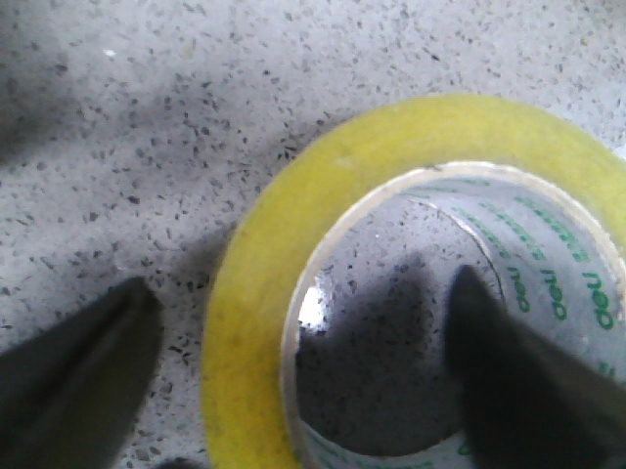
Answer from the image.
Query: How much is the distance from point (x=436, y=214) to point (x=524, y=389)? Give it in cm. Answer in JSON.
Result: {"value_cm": 7.3}
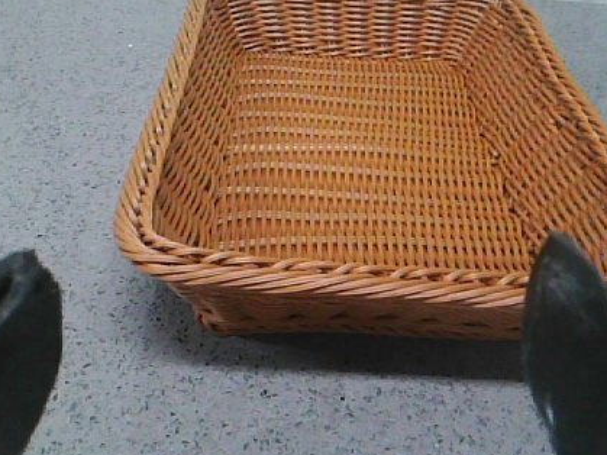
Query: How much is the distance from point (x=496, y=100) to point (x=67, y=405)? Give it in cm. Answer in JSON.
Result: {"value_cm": 32.3}
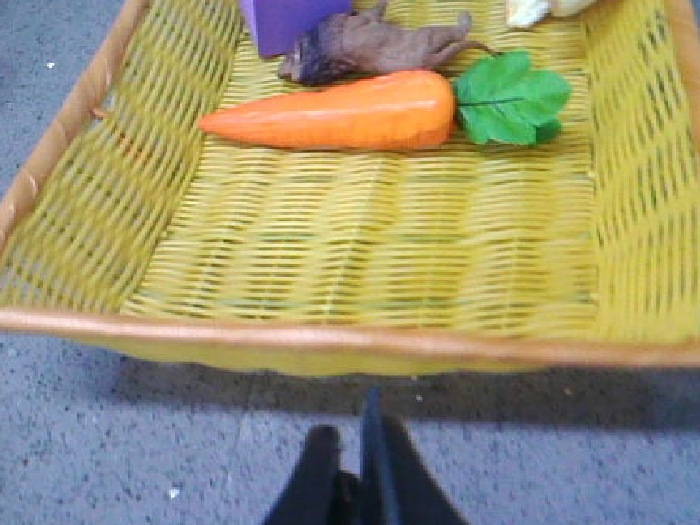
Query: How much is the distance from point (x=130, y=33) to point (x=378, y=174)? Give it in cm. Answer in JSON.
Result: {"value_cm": 15.5}
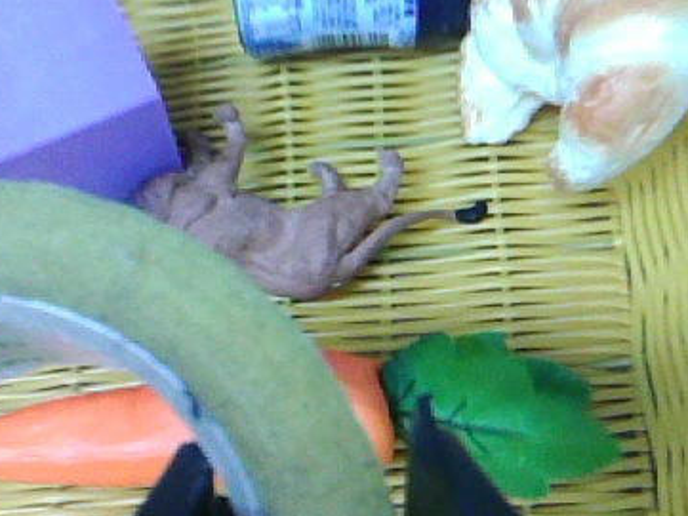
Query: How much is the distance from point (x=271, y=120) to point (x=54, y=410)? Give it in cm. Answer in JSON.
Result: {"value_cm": 12.7}
